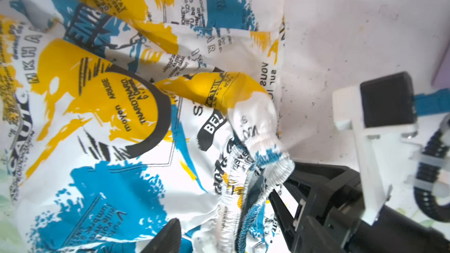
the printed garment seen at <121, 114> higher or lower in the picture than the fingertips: higher
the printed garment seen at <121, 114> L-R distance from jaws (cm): left 8.2
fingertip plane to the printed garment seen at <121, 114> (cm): 5.2
